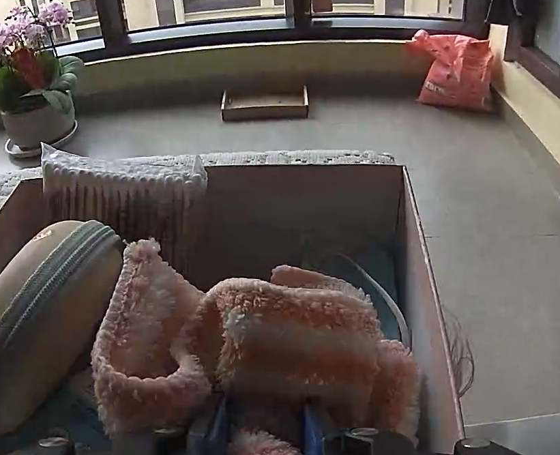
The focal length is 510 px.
Operator: Please report the distance between the lens and the spot at (541, 189).
[1] 50.6 inches
[2] 474.0 inches
[3] 224.8 inches
[4] 106.6 inches
Robot: [1]
Operator: I'd like to know the distance between the spot at (485, 72) and the spot at (47, 235).
[1] 106.2 inches
[2] 68.4 inches
[3] 28.4 inches
[4] 44.1 inches
Robot: [2]
Operator: how much further is the spot at (488, 425) than the spot at (237, 299) from the cam
[1] 35.6 inches
[2] 51.5 inches
[3] 17.1 inches
[4] 24.7 inches
Robot: [4]
Operator: the spot at (260, 355) or the spot at (485, 72) nearer to camera
[1] the spot at (260, 355)
[2] the spot at (485, 72)
Robot: [1]
Operator: Less than 170 inches from the camera: is that where the spot at (198, 71) is?
[1] No
[2] Yes
Robot: [2]
Operator: How far away does the spot at (47, 235) sit from the point where this was shot?
[1] 6.2 inches
[2] 12.5 inches
[3] 4.4 inches
[4] 8.8 inches
Robot: [1]
